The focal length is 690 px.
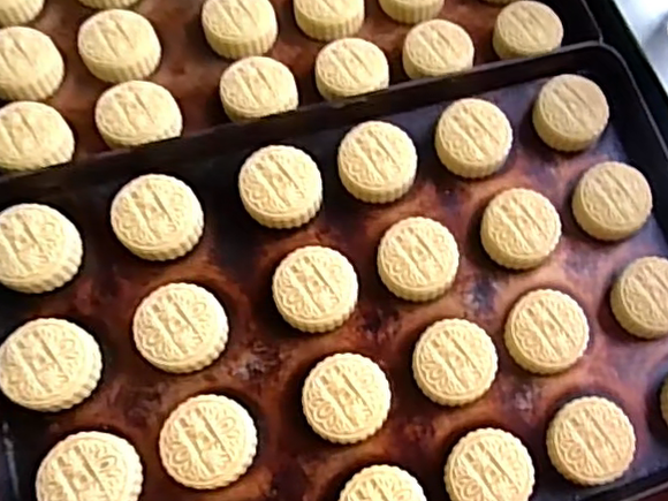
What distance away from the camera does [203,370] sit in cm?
57.7

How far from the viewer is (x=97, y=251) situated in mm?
619

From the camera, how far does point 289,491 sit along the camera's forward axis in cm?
53.7

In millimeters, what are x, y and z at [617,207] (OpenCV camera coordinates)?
(249, -36, 573)

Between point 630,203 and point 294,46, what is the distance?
36.2cm

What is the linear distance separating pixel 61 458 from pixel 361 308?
244mm

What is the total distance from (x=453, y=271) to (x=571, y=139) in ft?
0.560

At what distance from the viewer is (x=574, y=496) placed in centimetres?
51.9

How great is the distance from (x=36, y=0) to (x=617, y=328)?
0.630m

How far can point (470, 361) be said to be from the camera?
0.535 metres

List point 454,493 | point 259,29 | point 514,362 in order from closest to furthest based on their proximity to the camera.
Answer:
point 454,493, point 514,362, point 259,29

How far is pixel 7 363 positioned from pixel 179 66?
1.048 feet

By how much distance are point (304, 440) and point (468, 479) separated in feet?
0.436

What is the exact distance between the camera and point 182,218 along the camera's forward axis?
23.34 inches

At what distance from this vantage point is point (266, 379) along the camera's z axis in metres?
0.569

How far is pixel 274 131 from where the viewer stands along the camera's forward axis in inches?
24.38

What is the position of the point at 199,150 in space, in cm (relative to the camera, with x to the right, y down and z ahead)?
(-10.6, -8.2, 62.3)

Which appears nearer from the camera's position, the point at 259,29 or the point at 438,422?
the point at 438,422

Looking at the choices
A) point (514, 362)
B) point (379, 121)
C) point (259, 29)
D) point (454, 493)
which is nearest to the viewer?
point (454, 493)

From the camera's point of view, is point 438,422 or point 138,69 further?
point 138,69

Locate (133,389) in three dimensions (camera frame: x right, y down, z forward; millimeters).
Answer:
(-151, 112, 574)

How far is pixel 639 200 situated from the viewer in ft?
1.889

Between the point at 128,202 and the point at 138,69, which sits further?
the point at 138,69
